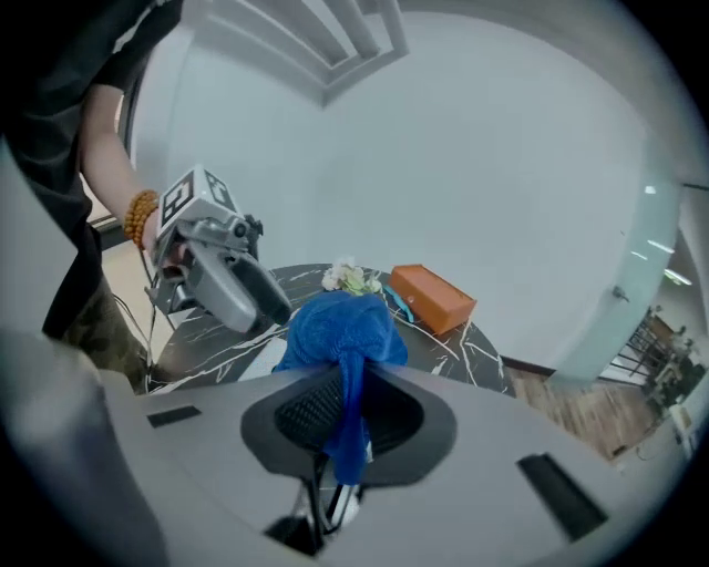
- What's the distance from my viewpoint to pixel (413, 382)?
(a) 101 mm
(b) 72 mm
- b
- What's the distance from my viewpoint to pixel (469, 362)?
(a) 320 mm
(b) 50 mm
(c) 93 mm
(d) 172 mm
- a
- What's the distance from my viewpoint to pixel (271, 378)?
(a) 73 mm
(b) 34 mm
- a
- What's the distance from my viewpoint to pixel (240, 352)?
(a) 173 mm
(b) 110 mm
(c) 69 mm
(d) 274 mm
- d
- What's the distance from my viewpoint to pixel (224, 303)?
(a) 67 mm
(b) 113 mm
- b
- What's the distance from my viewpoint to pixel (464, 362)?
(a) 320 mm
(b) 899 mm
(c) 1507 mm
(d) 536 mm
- a
